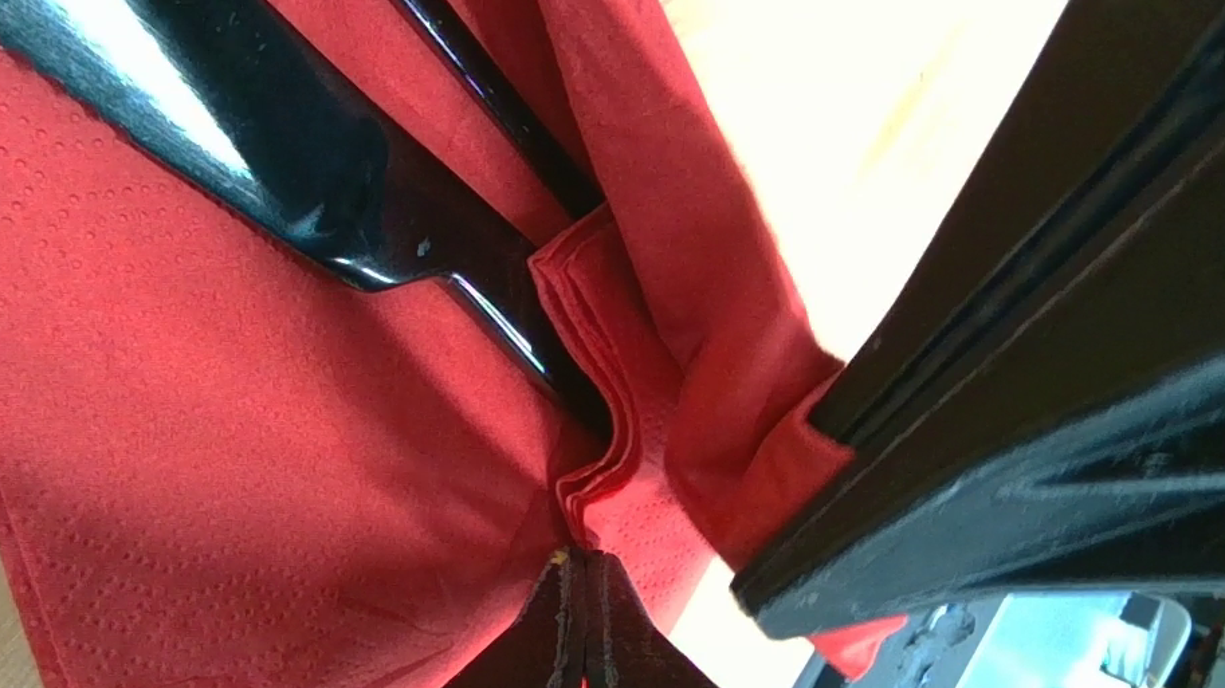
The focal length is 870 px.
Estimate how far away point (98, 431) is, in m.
0.09
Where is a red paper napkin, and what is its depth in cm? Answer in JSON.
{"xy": [289, 483], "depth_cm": 11.0}
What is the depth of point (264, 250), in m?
0.10
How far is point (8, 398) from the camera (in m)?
0.09
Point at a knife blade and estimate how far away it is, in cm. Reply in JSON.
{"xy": [176, 54], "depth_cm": 8.2}
